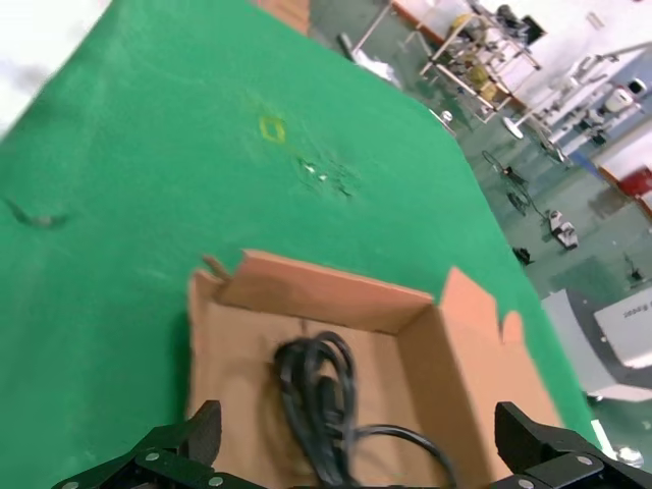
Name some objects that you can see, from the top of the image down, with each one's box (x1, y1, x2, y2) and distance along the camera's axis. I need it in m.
- open cardboard box: [188, 251, 559, 489]; 0.319 m
- white gray machine: [542, 288, 652, 401]; 1.962 m
- black coiled cable: [274, 331, 458, 488]; 0.246 m

